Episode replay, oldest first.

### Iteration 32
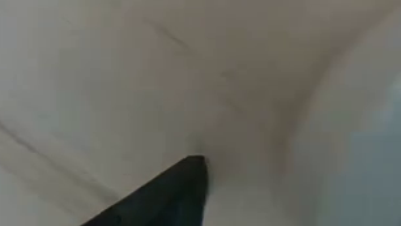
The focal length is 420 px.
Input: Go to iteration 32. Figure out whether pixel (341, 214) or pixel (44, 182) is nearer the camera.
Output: pixel (341, 214)

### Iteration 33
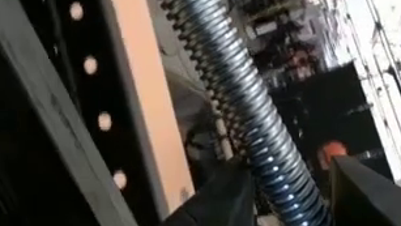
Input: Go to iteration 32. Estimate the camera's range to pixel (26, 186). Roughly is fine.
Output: about 115 mm
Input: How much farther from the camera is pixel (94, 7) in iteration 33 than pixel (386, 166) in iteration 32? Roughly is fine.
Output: 109 mm
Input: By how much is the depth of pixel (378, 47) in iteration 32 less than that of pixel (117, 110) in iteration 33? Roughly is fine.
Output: 83 mm
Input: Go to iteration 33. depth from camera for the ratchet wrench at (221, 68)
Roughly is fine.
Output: about 94 mm
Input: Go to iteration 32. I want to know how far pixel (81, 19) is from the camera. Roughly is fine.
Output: about 102 mm
